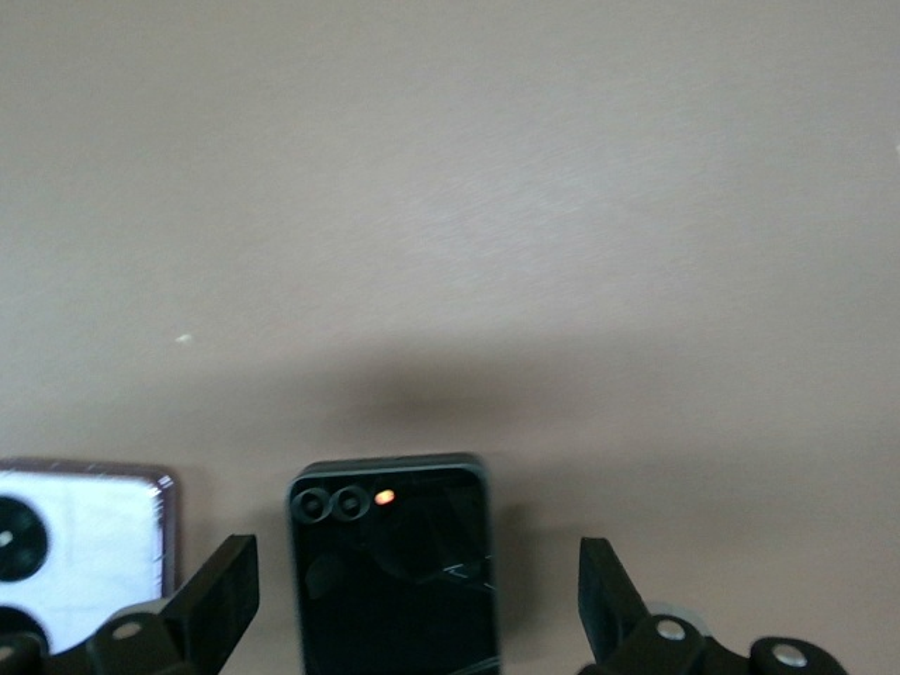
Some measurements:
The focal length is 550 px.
If the black square phone near <397, 563> and the lilac phone near <76, 542> traded places in a tray, with the lilac phone near <76, 542> moving to where the black square phone near <397, 563> is, which way in the image would the lilac phone near <76, 542> move, right or left? Answer: right
From the camera's view, to catch the black square phone near <397, 563> before it topples sideways into the lilac phone near <76, 542>, put the support on its left or right side? Answer: left
